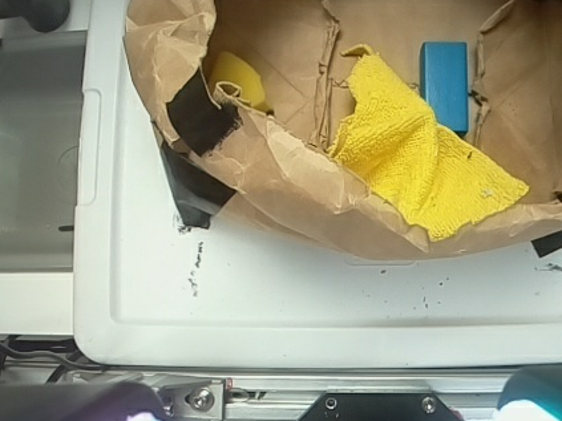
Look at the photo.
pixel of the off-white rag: Not in the image
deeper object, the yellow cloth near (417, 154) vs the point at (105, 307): The point at (105, 307)
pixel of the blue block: (445, 84)
